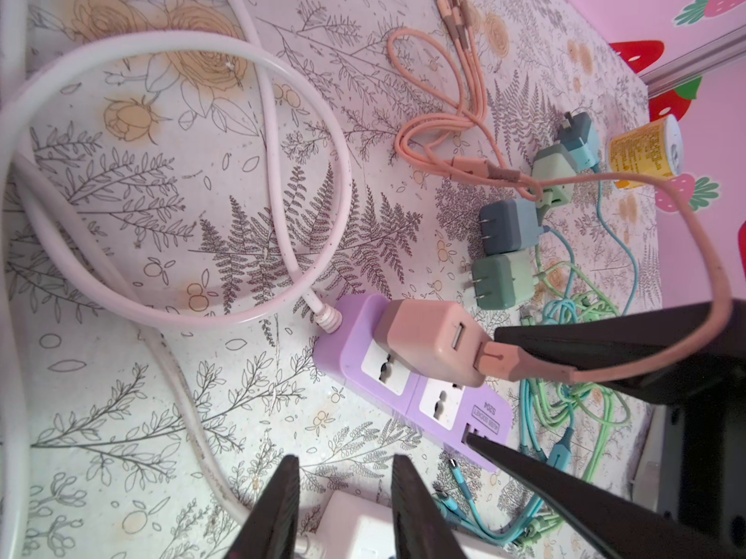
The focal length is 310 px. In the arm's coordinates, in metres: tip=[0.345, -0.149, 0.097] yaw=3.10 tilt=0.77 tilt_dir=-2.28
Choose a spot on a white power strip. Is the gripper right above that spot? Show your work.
White power strip: pixel (363, 528)
Going straight down, the gripper lands at: (259, 412)
Gap right in the picture ≈ 0.049 m
Gap up in the picture ≈ -0.057 m
Picture right, in the arm's axes = (cos(yaw), sin(yaw)) = (cos(3.10), sin(3.10)) = (-0.999, 0.042)
Picture up, in the arm's axes = (-sin(yaw), cos(yaw)) = (-0.042, -0.999)
Move = gap right × picture right + gap up × picture up = 0.049 × (-0.999, 0.042) + (-0.057) × (-0.042, -0.999) = (-0.047, 0.059) m
Target = tip + move = (0.345, -0.149) + (-0.047, 0.059) = (0.298, -0.090) m
Length of the move = √((-0.047)² + 0.059²) = 0.075 m
Lined up (within 0.02 m)? 0.075 ≥ 0.02, so no
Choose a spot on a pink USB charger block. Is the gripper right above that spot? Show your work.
Pink USB charger block: pixel (431, 344)
Going straight down, the gripper lands at: (259, 412)
Gap right in the picture ≈ 0.053 m
Gap up in the picture ≈ 0.034 m
Picture right, in the arm's axes = (cos(yaw), sin(yaw)) = (cos(3.10), sin(3.10)) = (-0.999, 0.042)
Picture up, in the arm's axes = (-sin(yaw), cos(yaw)) = (-0.042, -0.999)
Move = gap right × picture right + gap up × picture up = 0.053 × (-0.999, 0.042) + 0.034 × (-0.042, -0.999) = (-0.054, -0.032) m
Target = tip + move = (0.345, -0.149) + (-0.054, -0.032) = (0.291, -0.181) m
Length of the move = √((-0.054)² + (-0.032)²) = 0.063 m
Lined up (within 0.02 m)? 0.063 ≥ 0.02, so no
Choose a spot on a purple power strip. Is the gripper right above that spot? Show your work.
Purple power strip: pixel (349, 348)
Going straight down, the gripper lands at: (259, 412)
Gap right in the picture ≈ 0.038 m
Gap up in the picture ≈ 0.032 m
Picture right, in the arm's axes = (cos(yaw), sin(yaw)) = (cos(3.10), sin(3.10)) = (-0.999, 0.042)
Picture up, in the arm's axes = (-sin(yaw), cos(yaw)) = (-0.042, -0.999)
Move = gap right × picture right + gap up × picture up = 0.038 × (-0.999, 0.042) + 0.032 × (-0.042, -0.999) = (-0.039, -0.030) m
Target = tip + move = (0.345, -0.149) + (-0.039, -0.030) = (0.306, -0.179) m
Length of the move = √((-0.039)² + (-0.030)²) = 0.049 m
Lined up (within 0.02 m)? 0.049 ≥ 0.02, so no
